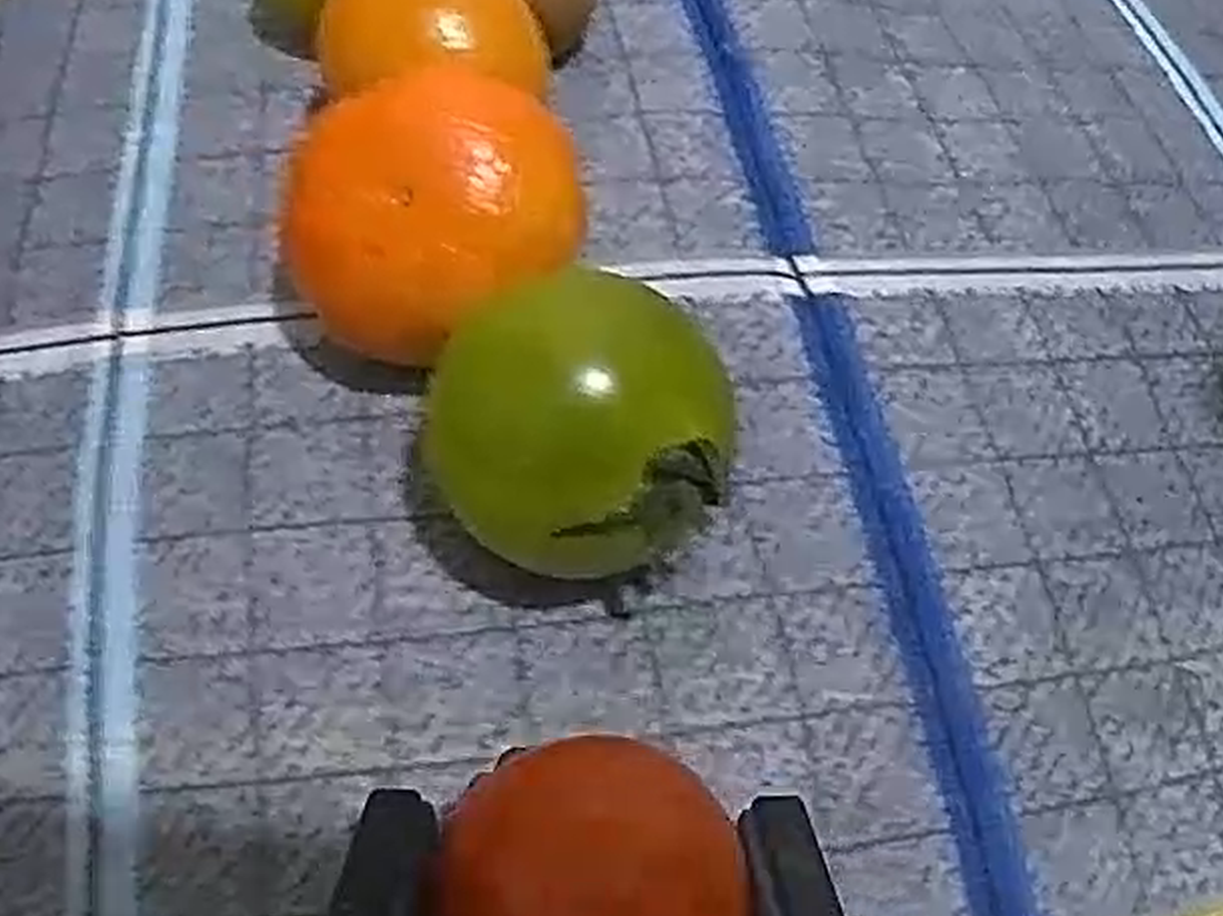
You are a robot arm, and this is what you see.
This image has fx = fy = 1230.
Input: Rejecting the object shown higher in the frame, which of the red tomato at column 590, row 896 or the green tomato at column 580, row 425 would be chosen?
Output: The red tomato.
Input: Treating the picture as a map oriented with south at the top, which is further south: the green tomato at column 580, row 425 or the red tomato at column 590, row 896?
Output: The green tomato.
